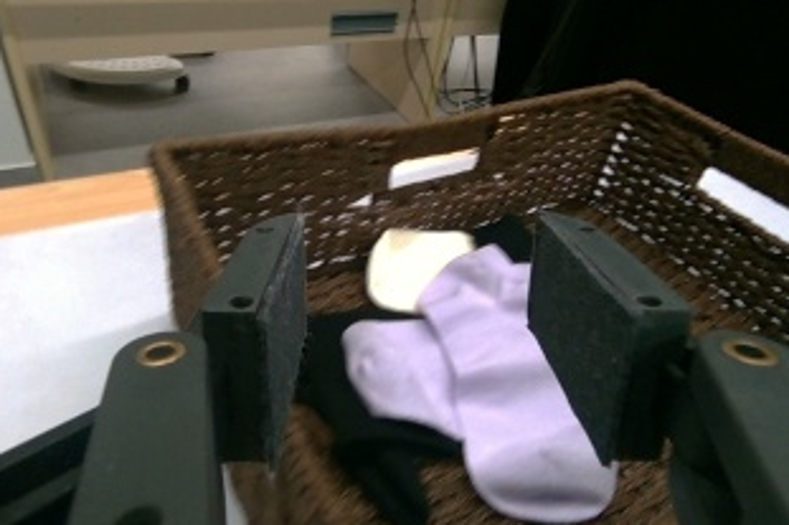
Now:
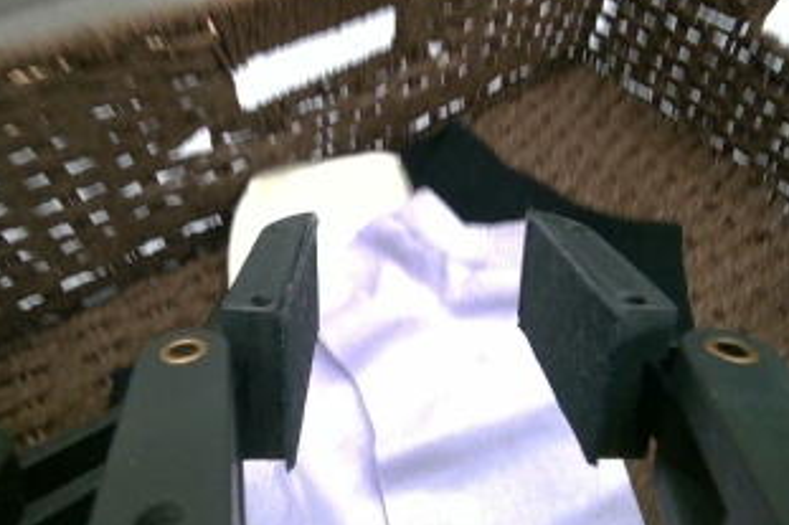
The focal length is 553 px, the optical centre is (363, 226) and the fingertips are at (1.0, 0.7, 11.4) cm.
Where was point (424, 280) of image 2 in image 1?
[486, 291]
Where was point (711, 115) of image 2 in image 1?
[674, 243]
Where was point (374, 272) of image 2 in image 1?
[456, 287]
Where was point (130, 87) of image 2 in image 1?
[345, 163]
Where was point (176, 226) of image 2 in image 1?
[332, 254]
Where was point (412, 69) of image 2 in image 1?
[483, 186]
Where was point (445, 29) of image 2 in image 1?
[505, 166]
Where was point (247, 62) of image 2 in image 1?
[400, 162]
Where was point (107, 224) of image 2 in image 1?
[308, 236]
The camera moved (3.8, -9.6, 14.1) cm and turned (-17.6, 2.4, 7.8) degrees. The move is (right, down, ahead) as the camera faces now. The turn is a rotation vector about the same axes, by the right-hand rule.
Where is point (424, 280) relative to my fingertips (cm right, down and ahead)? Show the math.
Match in image 1: (486, 291)
Lens distortion: small
With the camera's turn undone = (486, 291) rotated by (17.6, -2.4, -7.8) degrees = (460, 104)
Disparity in y = 104 - 280 = -176 px
Pixels from centre = 104 - 226 = -122 px
Depth = (focal length × move down - pixels from centre × move ahead) / disparity = (553 × (-9.6) - (-122) × 14.1) / (-176) = (-5308.8 - (-1720.2)) / (-176) = -3588.6 / (-176) = 20.4 cm
Right of the camera = (x - centre x) × depth / focal length = (424 - 363) × 20.4 / 553 = 2.3 cm
Down from the camera = (y - centre y) × depth / focal length = (280 - 226) × 20.4 / 553 = 2.0 cm
From the fingertips = (right, down, depth) - fingertips = (2.3, 2.0, 20.4) - (1.0, 0.7, 11.4) = (1.3, 1.3, 9.0) cm
Would the fingertips close on that exact spot? no
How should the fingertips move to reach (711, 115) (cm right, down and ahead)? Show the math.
Match in image 1: (674, 243)
Lens distortion: small
With the camera's turn undone = (674, 243) rotated by (17.6, -2.4, -7.8) degrees = (646, 28)
Disparity in y = 28 - 115 = -87 px
Pixels from centre = 28 - 226 = -198 px
Depth = (focal length × move down - pixels from centre × move ahead) / disparity = (553 × (-9.6) - (-198) × 14.1) / (-87) = (-5308.8 - (-2791.8)) / (-87) = -2517 / (-87) = 28.9 cm
Right of the camera ≈ 18.4 cm
Down from the camera ≈ -5.9 cm
From the fingertips = (right, down, depth) - fingertips = (18.4, -5.9, 28.9) - (1.0, 0.7, 11.4) = (17.4, -6.6, 17.5) cm
Would the fingertips close on that exact spot? no
